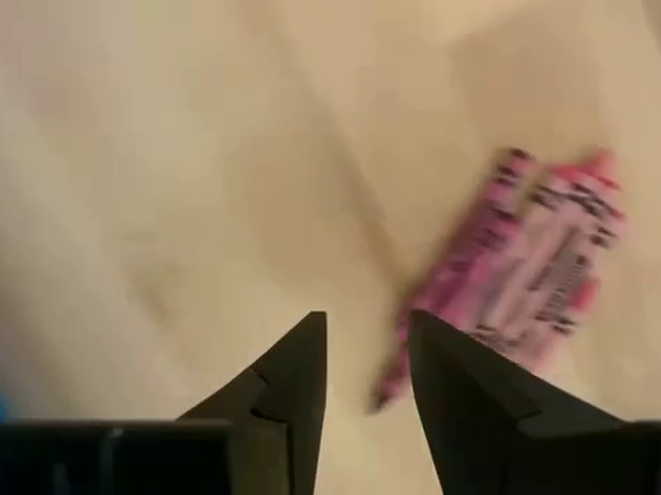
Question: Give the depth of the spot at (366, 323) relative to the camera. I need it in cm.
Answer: approx. 16.9 centimetres

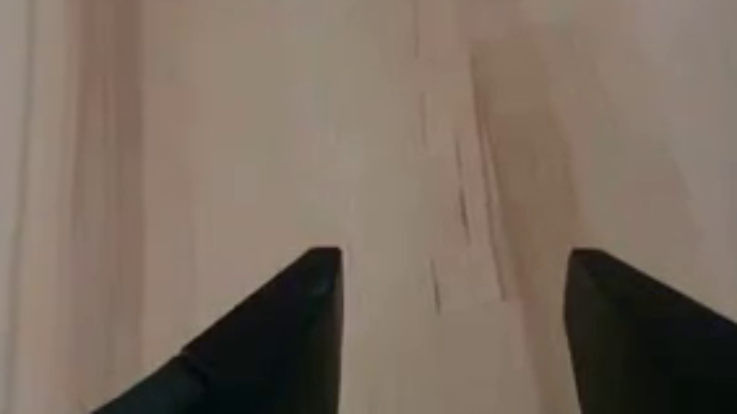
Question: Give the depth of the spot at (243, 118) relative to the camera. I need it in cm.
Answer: approx. 25.6 centimetres

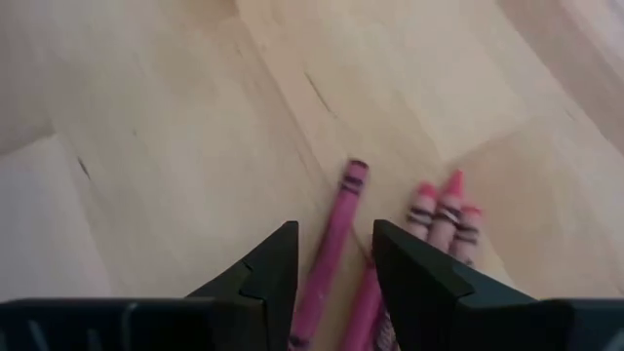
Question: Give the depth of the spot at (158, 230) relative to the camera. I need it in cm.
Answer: approx. 12.3 centimetres

